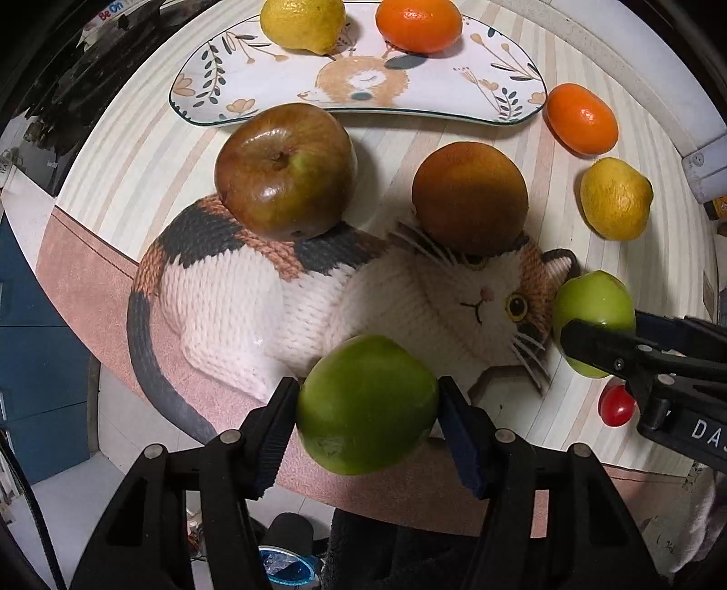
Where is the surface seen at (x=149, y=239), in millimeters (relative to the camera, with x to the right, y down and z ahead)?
(-146, -47, 143)

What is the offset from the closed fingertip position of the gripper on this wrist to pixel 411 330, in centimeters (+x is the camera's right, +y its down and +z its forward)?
(2.4, -2.4, 1.2)

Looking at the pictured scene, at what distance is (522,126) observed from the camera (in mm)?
149

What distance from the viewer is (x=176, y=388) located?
140 mm

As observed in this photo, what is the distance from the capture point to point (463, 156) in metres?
0.096

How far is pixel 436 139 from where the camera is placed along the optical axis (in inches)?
5.80

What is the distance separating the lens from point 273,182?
9.0 cm

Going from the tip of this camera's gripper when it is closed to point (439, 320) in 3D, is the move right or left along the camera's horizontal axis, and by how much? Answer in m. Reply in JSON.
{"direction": "right", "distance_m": 0.039}

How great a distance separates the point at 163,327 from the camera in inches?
5.55

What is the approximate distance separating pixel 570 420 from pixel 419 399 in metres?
0.135

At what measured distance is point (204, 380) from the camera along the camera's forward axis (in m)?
0.140

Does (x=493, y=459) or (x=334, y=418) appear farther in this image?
(x=334, y=418)

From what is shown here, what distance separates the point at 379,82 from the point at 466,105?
60 millimetres

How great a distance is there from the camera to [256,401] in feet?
0.459

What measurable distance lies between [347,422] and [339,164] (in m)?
0.094

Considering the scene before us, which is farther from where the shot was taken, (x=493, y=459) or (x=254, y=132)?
(x=254, y=132)

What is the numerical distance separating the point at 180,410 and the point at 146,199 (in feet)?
0.487

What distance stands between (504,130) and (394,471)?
0.233 m

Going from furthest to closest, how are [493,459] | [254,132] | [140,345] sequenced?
1. [140,345]
2. [254,132]
3. [493,459]

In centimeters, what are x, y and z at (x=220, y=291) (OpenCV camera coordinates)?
(-8.2, -1.0, 14.2)

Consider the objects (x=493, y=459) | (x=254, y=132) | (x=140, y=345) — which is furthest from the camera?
(x=140, y=345)

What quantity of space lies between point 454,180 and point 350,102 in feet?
0.310

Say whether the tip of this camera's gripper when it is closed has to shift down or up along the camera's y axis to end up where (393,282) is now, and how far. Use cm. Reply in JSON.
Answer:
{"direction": "up", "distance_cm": 4.8}

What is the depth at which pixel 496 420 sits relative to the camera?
14.1 centimetres

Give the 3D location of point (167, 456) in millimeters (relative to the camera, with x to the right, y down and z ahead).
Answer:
(-59, 44, 59)

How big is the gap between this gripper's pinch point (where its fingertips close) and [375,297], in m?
0.043

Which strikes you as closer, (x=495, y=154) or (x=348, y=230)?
(x=495, y=154)
